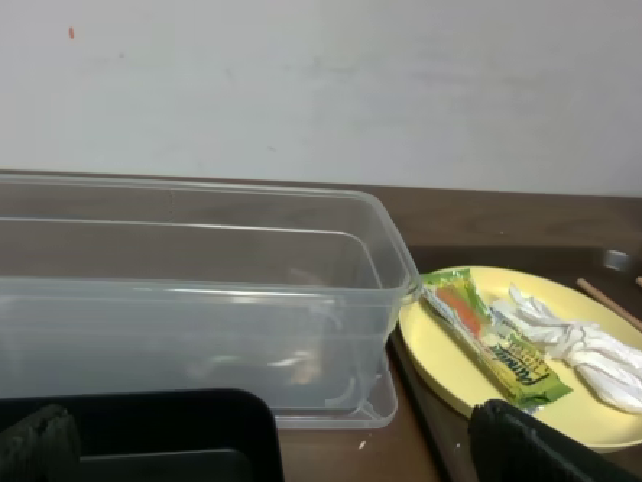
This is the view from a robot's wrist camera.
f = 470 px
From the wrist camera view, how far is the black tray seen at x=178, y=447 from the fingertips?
19.5 cm
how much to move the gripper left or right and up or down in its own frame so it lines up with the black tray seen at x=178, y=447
left: 5.2 cm and down: 14.2 cm
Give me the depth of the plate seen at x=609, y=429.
29.5 cm
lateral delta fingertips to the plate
right: 21.5 cm
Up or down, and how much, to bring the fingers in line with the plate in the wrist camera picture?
down: 15.3 cm
